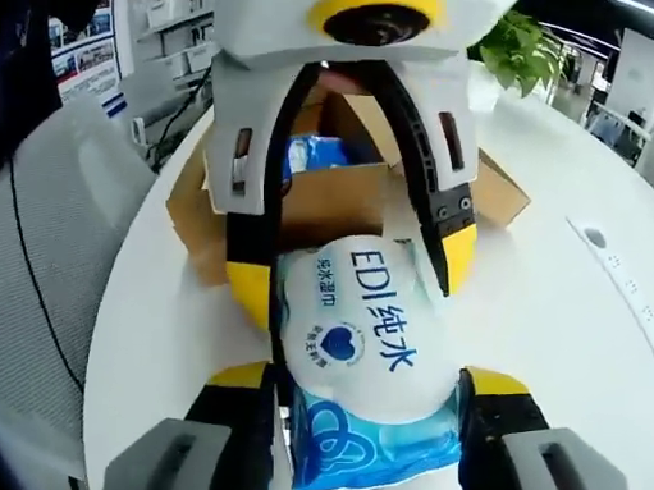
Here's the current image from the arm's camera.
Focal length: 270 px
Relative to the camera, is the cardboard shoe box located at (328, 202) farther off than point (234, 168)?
yes
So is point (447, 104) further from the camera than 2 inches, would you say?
yes
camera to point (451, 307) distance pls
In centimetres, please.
18.9 centimetres
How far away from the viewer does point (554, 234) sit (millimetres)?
231 millimetres
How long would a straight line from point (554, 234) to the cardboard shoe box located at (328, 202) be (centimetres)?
26.6 centimetres
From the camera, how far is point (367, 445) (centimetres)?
8.4 centimetres
